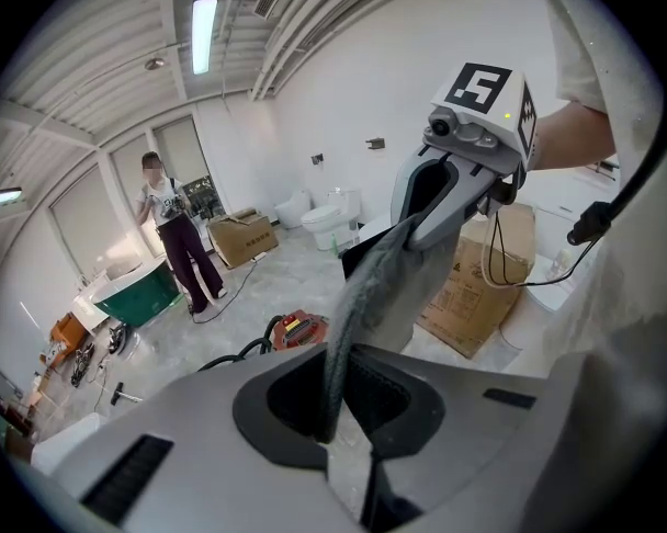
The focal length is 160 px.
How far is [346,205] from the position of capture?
183.6cm

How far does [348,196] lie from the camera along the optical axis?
1783 mm

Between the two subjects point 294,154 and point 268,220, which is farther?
point 294,154

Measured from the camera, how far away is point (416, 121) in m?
1.054

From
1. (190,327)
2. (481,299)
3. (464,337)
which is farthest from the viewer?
(190,327)

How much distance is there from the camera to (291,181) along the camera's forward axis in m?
3.099

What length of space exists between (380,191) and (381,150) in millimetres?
450

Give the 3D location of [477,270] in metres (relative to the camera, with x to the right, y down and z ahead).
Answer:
(0.543, 0.016, 0.511)

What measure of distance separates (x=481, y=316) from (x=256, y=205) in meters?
3.555

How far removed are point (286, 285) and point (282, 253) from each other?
719 millimetres

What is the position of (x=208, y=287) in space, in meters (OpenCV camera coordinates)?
(-1.409, 0.248, 1.613)

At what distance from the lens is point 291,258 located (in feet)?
6.633

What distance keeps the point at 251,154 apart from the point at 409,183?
3499mm

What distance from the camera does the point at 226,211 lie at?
2.721 metres

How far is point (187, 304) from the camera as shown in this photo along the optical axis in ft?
5.256

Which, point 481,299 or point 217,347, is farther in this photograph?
point 217,347

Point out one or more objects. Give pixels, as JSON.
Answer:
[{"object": "person", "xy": [171, 233]}]

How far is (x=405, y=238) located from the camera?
14.4 centimetres
